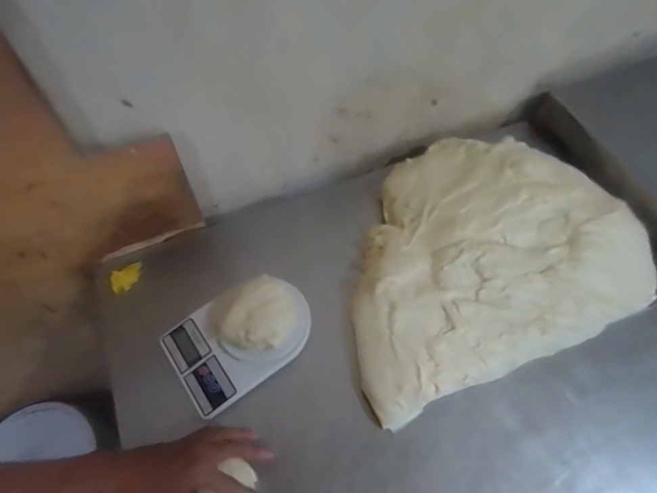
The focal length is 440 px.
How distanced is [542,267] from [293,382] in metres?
0.416

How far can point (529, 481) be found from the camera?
584 millimetres

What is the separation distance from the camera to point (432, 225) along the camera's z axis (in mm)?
725

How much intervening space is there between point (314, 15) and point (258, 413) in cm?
59.2

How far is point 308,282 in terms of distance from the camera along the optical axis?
76.0 cm

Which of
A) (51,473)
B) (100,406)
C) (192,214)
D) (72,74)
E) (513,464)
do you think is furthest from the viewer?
(100,406)

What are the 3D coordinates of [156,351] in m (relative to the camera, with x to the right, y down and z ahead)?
(-0.417, 0.255, 1.036)

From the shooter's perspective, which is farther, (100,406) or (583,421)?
(100,406)

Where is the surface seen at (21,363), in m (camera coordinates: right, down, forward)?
(-0.675, 0.258, 0.925)

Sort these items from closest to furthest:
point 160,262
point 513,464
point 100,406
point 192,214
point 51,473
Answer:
point 51,473 → point 513,464 → point 192,214 → point 160,262 → point 100,406

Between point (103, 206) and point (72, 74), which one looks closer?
point (72, 74)

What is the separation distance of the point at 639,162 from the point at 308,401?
68.0 centimetres

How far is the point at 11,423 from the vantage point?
41.88 inches

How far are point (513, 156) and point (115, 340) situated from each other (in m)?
0.915

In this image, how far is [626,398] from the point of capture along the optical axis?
2.096ft

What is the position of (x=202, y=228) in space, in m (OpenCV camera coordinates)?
(-0.236, -0.034, 0.803)

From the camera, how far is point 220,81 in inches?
25.03

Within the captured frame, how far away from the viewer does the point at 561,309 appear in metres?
0.632

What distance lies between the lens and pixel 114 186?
623 millimetres

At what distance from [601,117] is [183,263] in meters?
0.807

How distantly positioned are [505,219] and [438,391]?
30.4 cm

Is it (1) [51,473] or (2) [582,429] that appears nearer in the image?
(1) [51,473]

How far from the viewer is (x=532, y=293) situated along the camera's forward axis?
0.648 metres
